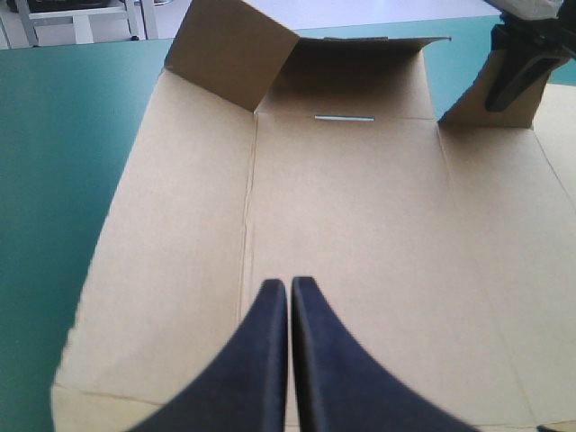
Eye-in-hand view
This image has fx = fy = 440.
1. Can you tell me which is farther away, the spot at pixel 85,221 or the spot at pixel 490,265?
the spot at pixel 85,221
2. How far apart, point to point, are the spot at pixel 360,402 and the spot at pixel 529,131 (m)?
0.394 m
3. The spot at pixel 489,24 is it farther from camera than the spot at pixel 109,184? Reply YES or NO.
YES
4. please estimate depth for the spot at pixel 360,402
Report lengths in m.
0.064 m
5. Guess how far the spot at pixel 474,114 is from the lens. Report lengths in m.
0.381 m
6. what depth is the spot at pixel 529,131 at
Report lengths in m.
0.391 m
